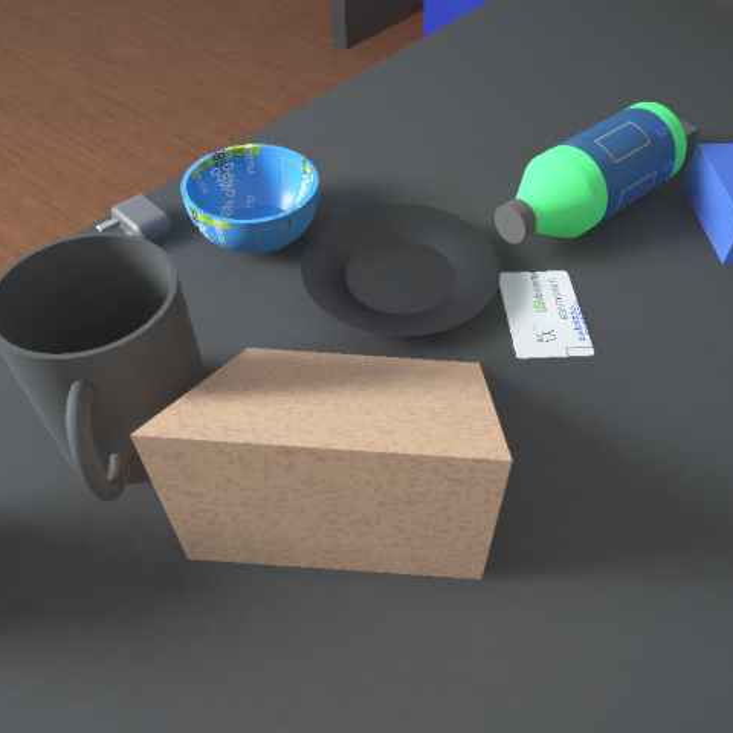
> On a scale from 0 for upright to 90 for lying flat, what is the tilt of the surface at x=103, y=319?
About 0 degrees.
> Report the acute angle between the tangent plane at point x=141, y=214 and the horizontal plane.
About 1 degree.
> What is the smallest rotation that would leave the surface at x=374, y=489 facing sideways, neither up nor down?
About 0 degrees.
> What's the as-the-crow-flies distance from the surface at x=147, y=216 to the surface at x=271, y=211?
About 94 millimeters.
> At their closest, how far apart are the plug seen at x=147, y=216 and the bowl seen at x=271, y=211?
About 20 millimeters.
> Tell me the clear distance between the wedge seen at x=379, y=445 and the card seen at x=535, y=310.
About 27 millimeters.
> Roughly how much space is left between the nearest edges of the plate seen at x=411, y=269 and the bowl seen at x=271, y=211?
About 7 millimeters.
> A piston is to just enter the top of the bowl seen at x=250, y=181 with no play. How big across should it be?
About 92 millimeters.
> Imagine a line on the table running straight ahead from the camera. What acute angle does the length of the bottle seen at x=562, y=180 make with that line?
About 51 degrees.
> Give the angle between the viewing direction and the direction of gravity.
About 41 degrees.
